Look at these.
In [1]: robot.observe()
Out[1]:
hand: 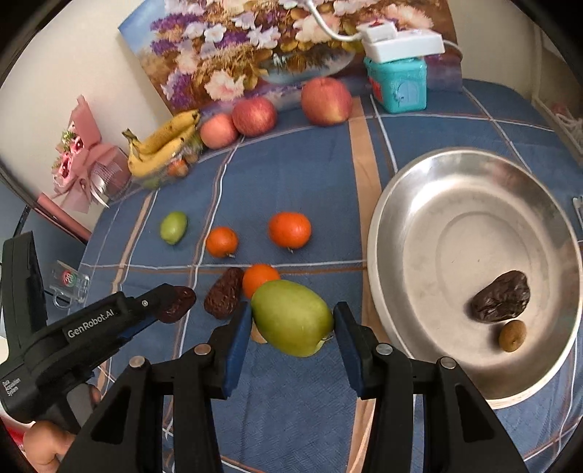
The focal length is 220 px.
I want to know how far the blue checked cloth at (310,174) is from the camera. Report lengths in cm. approx. 25.5cm
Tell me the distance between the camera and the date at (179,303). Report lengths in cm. approx. 17.8cm
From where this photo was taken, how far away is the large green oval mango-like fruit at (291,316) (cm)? approx. 11.2cm
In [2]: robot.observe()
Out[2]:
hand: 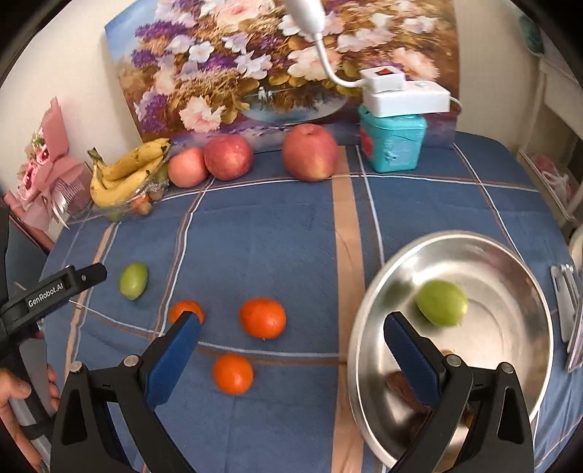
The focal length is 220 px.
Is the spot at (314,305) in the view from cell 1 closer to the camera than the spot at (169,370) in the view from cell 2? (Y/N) N
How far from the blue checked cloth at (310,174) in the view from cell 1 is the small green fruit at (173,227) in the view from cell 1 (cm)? approx. 19.9cm
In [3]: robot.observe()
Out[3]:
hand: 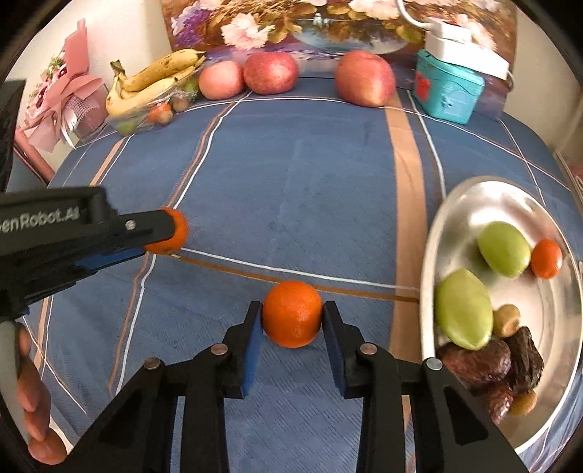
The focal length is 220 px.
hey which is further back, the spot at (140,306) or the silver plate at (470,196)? the spot at (140,306)
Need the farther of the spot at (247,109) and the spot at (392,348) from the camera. the spot at (247,109)
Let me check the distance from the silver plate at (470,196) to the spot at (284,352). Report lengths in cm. approx. 17.8cm
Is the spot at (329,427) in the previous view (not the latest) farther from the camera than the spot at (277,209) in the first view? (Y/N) N
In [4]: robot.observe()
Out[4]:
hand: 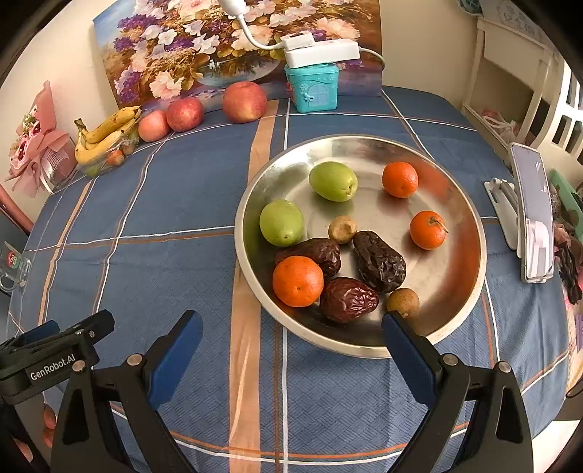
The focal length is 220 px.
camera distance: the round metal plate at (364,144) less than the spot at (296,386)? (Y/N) N
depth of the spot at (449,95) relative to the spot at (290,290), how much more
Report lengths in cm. approx. 20.6cm
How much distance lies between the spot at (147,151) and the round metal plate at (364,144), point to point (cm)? approx. 39.3cm
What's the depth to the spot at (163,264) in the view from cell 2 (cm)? approx. 26.5cm
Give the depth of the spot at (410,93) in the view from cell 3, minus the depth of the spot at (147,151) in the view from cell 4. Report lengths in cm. -10.2cm
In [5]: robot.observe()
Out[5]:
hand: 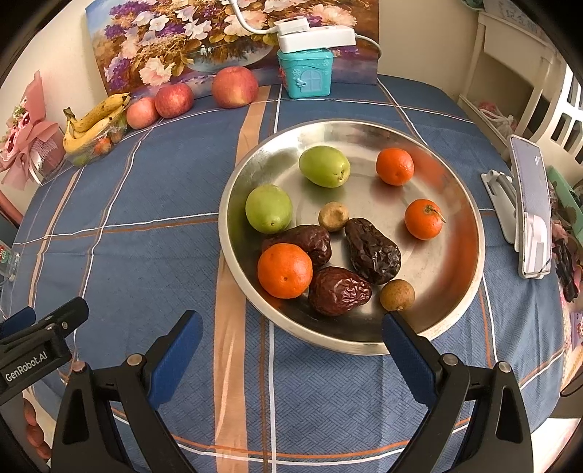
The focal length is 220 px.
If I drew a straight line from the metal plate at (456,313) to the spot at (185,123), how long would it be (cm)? approx. 42.7cm
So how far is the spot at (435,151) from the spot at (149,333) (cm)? approx. 39.2cm
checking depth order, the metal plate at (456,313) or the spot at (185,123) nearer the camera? the metal plate at (456,313)
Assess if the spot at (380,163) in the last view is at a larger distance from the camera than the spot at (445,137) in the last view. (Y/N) N
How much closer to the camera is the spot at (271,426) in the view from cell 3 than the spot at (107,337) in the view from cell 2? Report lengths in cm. 10.8cm
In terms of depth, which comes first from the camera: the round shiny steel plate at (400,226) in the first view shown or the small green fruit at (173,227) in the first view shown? the round shiny steel plate
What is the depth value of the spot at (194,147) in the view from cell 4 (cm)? approx. 31.1cm
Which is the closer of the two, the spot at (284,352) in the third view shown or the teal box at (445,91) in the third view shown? the spot at (284,352) in the third view shown
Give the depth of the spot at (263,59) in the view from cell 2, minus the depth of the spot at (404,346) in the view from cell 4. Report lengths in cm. 15.8cm
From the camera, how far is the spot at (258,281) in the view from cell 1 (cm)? approx. 18.8cm
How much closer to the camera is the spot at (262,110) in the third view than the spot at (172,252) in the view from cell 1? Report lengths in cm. 6.1cm
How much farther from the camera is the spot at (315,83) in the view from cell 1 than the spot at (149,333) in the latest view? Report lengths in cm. 9.1cm
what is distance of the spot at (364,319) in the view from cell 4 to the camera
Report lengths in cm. approx. 16.5cm
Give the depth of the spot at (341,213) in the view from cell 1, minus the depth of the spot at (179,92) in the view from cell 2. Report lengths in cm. -5.6cm
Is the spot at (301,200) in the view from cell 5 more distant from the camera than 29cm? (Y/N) N
